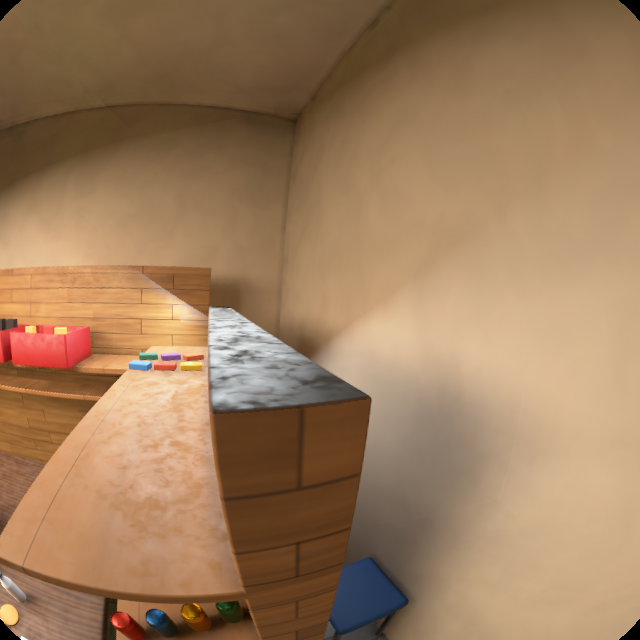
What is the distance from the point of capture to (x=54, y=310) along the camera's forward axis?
3.798 feet

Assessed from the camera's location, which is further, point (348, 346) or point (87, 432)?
point (348, 346)

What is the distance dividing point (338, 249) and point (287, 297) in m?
0.858

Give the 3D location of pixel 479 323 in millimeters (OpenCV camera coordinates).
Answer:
(398, 9, 576)

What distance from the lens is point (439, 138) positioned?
64.3 centimetres

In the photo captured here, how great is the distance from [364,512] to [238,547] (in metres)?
1.076

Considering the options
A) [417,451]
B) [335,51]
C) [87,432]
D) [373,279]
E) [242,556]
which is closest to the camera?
[242,556]

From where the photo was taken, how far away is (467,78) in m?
0.479

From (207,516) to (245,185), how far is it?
7.422ft

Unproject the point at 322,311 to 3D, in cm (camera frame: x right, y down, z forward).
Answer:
(1.4, -4.6, 143.9)

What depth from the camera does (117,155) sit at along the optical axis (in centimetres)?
146.7

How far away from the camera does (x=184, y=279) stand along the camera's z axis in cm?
155.5

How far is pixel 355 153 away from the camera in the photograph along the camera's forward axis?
111.6 cm

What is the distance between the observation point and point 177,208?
1779mm

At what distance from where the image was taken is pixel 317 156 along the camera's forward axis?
156.1 centimetres

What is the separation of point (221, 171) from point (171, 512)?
2.305 metres

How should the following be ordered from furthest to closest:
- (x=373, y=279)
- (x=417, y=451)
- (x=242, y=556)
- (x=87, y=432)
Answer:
1. (x=373, y=279)
2. (x=417, y=451)
3. (x=87, y=432)
4. (x=242, y=556)

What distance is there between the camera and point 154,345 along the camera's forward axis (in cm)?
150.7

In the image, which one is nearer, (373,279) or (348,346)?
(373,279)

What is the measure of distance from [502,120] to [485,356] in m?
0.626

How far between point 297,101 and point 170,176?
1.279 meters

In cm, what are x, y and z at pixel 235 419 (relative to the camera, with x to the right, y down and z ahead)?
(-5.8, 6.8, 16.5)
